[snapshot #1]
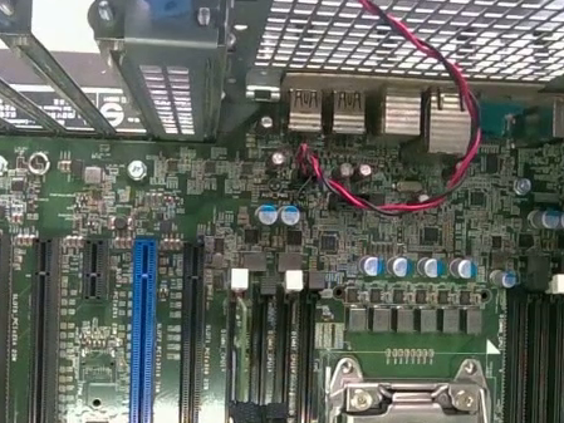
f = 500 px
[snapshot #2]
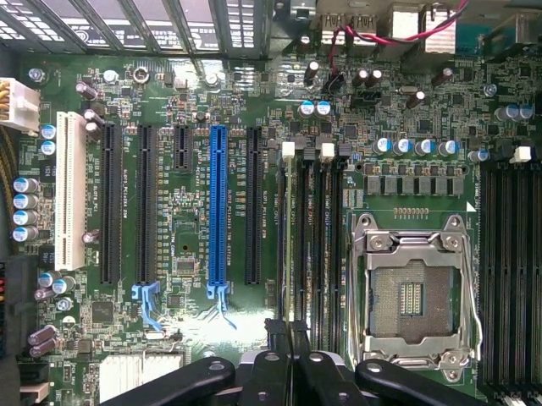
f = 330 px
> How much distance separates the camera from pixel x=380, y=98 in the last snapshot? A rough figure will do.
0.20 m
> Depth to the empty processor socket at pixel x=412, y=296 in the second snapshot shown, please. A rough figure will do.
0.20 m
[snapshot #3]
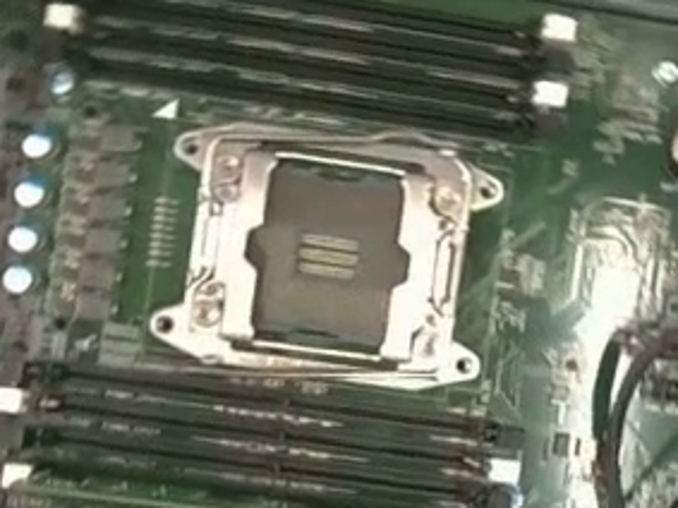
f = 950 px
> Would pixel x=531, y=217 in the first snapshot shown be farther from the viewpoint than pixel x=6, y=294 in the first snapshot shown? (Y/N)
Y
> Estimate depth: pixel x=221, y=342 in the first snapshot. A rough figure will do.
0.21 m
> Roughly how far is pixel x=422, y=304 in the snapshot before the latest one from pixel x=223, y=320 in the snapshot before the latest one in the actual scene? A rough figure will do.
0.12 m
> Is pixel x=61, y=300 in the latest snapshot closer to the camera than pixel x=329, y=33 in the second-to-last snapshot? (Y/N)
N
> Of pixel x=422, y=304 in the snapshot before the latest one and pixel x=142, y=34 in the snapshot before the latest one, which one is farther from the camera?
Pixel x=422, y=304 in the snapshot before the latest one
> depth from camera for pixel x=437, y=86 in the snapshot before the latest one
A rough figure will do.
0.21 m
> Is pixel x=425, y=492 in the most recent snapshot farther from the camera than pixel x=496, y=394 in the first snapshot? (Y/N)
Y
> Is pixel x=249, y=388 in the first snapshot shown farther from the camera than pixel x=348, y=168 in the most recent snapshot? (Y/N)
N
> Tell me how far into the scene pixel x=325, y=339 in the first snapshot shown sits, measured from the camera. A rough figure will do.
0.22 m
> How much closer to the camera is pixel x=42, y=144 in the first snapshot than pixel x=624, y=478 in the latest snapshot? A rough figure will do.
0.09 m
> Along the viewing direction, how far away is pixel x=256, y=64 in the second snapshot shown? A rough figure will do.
0.20 m
